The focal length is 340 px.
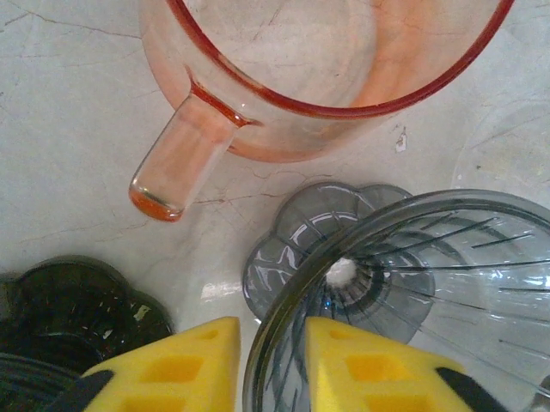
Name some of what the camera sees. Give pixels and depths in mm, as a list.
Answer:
- orange dripper (284, 77): 146 mm
- dark dripper (77, 309): 143 mm
- grey dripper (404, 275): 155 mm

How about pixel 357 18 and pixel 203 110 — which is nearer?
pixel 203 110

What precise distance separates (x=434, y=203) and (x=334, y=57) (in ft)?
0.297

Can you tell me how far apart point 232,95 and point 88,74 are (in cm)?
9.7

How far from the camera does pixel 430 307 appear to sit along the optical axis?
154mm

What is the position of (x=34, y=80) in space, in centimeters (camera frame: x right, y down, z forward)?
(-9.4, -5.1, 13.3)

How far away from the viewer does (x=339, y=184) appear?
6.21 inches

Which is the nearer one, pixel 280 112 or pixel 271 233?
pixel 280 112

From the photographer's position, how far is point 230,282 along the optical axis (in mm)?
161

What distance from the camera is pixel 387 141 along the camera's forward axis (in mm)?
158

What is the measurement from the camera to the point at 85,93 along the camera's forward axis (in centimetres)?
13.6

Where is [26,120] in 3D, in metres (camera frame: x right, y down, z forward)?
(-0.099, -0.035, 0.135)

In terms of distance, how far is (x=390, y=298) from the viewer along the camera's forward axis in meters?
0.161

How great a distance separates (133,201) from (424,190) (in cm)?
13.8

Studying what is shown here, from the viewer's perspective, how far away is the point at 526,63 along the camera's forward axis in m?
0.160

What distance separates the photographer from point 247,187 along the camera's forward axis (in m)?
0.153

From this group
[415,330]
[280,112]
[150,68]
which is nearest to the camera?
[280,112]

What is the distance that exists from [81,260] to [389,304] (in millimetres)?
144
